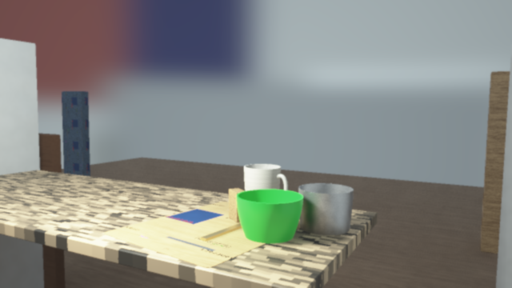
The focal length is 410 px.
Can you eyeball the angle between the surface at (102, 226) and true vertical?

90 deg

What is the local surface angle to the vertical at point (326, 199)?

1 deg

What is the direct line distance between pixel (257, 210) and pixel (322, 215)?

0.154 meters

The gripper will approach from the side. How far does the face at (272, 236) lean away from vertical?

18 deg

